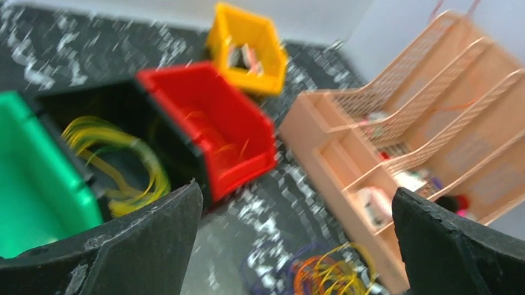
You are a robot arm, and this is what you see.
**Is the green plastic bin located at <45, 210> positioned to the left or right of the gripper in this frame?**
I'd say left.

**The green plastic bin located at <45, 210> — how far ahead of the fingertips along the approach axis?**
Still 7.8 cm.

